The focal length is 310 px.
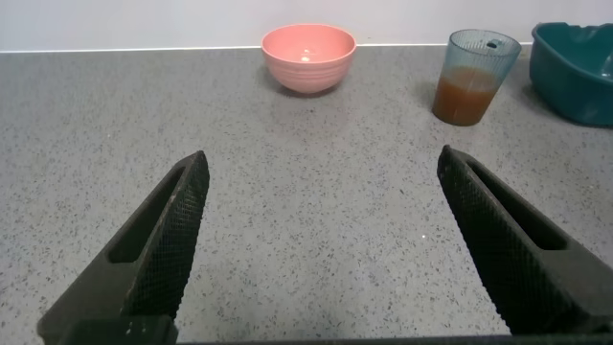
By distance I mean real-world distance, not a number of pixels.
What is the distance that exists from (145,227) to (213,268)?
0.22 m

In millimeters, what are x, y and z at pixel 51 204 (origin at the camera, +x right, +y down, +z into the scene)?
(-278, 37, 341)

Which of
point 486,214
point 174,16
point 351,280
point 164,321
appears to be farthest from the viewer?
point 174,16

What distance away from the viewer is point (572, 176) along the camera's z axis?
37.0 centimetres

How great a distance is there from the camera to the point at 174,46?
631 millimetres

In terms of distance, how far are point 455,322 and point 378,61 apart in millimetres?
469

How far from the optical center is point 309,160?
0.39m

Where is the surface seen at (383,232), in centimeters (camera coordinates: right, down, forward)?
(8.4, 6.2, 31.4)

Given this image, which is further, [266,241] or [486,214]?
[266,241]

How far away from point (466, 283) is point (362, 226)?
0.345ft

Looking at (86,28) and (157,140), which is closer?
(157,140)

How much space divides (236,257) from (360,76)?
1.282 feet

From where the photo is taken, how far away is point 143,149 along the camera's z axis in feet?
1.34

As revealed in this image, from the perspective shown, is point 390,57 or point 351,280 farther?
point 390,57

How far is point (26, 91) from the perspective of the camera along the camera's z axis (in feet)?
1.69

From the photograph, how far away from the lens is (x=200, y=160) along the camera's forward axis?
115 millimetres

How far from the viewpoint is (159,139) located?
1.386ft

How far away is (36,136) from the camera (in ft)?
1.40

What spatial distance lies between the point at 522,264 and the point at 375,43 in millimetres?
630

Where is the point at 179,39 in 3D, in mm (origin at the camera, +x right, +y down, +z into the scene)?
(-245, -266, 622)

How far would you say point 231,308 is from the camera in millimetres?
260

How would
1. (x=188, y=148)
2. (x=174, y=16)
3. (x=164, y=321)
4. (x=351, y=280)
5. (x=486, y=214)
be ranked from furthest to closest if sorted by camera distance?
(x=174, y=16) > (x=188, y=148) > (x=351, y=280) > (x=486, y=214) > (x=164, y=321)
